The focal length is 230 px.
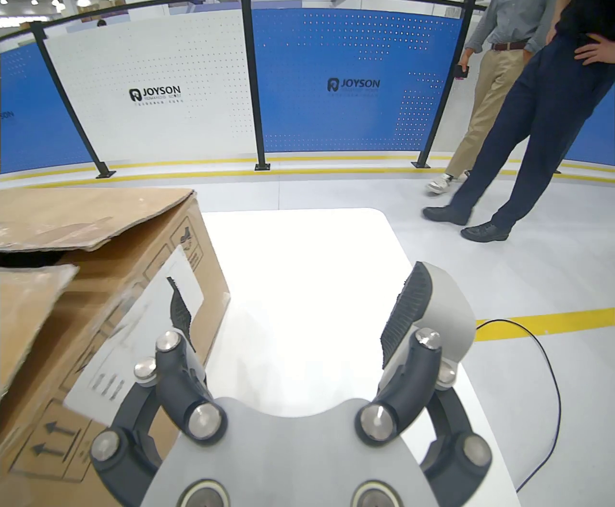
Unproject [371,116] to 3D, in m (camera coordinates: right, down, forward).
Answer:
(0.553, -1.176, 1.844)

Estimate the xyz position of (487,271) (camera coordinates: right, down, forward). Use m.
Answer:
(0.980, 0.059, 1.213)

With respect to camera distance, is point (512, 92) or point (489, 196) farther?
point (489, 196)

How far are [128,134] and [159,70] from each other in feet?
1.95

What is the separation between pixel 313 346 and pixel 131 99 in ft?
7.58

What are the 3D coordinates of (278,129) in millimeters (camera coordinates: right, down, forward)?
(-215, -1083, 1899)

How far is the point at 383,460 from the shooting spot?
5.7 centimetres

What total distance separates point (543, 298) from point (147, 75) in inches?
110.24

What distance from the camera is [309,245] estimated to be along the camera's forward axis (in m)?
0.42

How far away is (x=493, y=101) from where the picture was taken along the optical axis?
138.3 centimetres

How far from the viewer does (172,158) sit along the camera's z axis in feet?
6.50

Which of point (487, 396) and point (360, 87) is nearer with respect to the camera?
point (487, 396)

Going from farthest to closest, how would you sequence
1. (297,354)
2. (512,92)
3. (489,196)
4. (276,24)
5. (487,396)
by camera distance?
1. (489,196)
2. (276,24)
3. (512,92)
4. (487,396)
5. (297,354)

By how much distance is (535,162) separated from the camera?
1.07m

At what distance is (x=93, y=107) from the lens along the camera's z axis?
1640mm

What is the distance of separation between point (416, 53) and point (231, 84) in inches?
53.66

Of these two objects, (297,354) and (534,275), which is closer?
(297,354)

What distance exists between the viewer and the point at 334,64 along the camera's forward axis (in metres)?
1.59

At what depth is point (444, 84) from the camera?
5.535ft

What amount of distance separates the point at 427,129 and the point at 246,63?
5.068 feet

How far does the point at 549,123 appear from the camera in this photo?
0.96m

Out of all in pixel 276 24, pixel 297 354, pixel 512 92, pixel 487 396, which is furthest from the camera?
pixel 276 24

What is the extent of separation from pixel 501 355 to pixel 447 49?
6.636 ft
